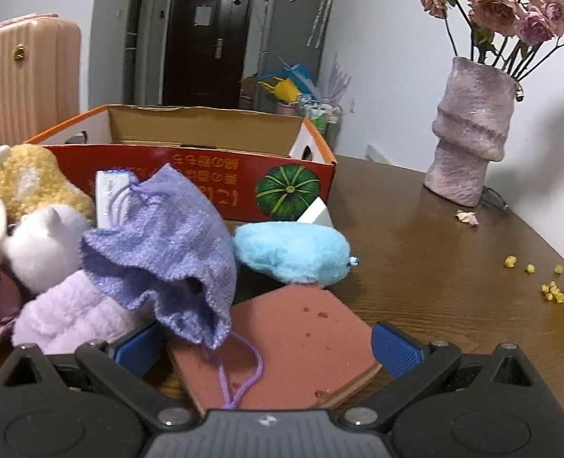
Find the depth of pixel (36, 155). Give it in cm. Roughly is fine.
Roughly 18 centimetres.
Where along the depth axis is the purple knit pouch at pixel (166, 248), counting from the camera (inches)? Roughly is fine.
5 inches.
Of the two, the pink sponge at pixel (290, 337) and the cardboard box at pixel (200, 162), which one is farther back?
The cardboard box is further away.
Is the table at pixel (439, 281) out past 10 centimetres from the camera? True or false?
True.
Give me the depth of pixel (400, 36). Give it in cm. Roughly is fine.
114 centimetres.
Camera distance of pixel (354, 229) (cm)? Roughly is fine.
Pixel (354, 229) sits about 33 centimetres away.
